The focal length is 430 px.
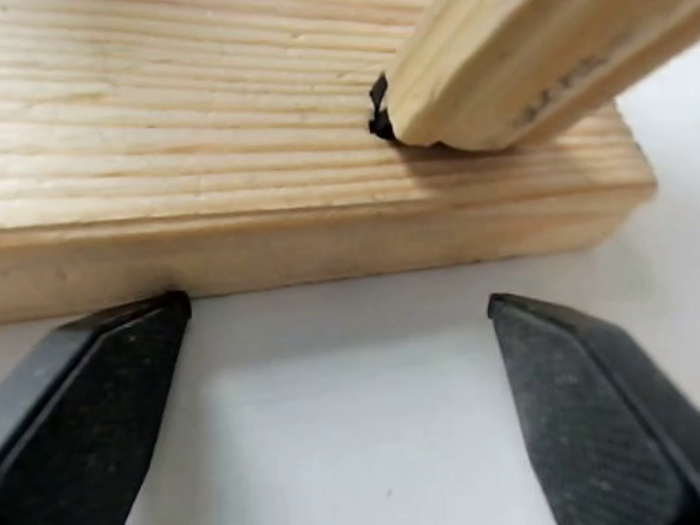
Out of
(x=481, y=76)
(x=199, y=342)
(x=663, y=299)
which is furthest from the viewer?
(x=663, y=299)

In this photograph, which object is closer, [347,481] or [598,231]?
[347,481]

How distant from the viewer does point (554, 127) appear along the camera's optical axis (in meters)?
0.091

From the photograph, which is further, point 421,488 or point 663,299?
point 663,299

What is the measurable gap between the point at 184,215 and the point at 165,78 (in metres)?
0.031

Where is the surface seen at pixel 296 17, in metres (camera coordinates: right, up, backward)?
(-0.013, 0.058, -0.105)

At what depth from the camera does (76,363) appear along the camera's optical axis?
6.1 centimetres

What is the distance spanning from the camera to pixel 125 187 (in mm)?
76

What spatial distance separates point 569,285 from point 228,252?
92 millimetres

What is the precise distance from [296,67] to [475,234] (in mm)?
56

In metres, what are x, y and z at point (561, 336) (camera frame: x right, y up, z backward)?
(0.035, -0.012, -0.071)

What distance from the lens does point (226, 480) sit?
7.9cm

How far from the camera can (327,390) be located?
9.1 cm

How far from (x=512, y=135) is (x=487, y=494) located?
73 mm

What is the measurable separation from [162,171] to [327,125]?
0.034m

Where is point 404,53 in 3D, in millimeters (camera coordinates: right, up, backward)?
(11, 41, -87)

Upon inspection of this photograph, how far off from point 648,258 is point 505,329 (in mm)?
67

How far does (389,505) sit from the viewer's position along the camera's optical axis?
0.266ft

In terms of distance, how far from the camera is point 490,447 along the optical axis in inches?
3.58

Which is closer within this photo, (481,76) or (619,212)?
(481,76)

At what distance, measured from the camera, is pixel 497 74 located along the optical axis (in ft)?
0.235

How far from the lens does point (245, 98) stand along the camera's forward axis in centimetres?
9.1

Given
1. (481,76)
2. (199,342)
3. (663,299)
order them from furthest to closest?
(663,299) → (199,342) → (481,76)
